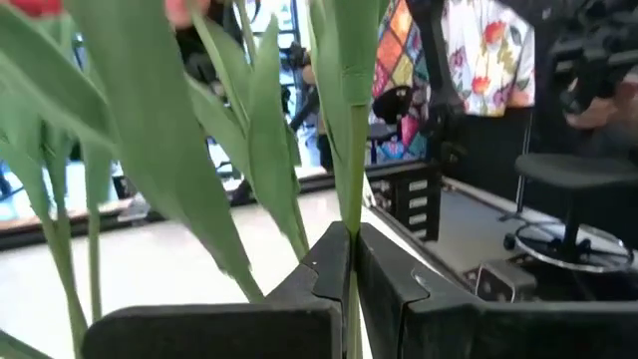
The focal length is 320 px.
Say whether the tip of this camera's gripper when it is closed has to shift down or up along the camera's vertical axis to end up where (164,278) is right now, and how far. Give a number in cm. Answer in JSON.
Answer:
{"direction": "down", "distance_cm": 11.1}

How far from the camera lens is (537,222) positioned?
191.5cm

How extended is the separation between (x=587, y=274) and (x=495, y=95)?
1214 millimetres

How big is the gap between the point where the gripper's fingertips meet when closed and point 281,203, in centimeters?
4.3

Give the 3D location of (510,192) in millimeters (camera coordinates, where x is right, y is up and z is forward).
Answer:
(1339, -74, 2276)

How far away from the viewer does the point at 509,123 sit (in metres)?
2.138

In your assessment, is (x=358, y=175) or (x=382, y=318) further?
(x=358, y=175)

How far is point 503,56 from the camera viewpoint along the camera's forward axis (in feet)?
6.649

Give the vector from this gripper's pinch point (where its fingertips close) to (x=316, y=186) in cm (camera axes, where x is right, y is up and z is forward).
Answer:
(-2.3, 1.0, 58.3)

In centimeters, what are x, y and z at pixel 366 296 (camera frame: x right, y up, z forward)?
(1.2, -3.0, 8.6)

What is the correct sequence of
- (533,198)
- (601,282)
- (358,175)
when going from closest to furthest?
(358,175)
(601,282)
(533,198)

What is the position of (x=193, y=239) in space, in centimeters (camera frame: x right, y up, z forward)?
(-21.3, -9.5, 53.3)

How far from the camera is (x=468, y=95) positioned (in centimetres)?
233.3

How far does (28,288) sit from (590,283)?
189.7cm

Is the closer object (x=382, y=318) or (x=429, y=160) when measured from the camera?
(x=382, y=318)

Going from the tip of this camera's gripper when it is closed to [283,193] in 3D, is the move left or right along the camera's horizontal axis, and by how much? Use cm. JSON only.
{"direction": "left", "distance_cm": 2.7}

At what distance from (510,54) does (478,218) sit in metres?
1.067

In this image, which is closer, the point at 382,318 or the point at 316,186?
the point at 382,318

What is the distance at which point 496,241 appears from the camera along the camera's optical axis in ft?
6.197

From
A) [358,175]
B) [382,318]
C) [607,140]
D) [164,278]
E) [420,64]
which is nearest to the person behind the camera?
[382,318]

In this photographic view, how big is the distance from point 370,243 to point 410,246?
1.307 feet

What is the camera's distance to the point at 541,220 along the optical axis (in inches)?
77.40

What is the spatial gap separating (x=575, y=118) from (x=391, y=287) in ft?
2.022

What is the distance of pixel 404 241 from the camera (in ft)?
1.556

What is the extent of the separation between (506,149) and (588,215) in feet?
2.183

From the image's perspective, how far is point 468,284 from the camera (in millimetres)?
363

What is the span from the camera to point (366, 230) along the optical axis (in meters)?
0.097
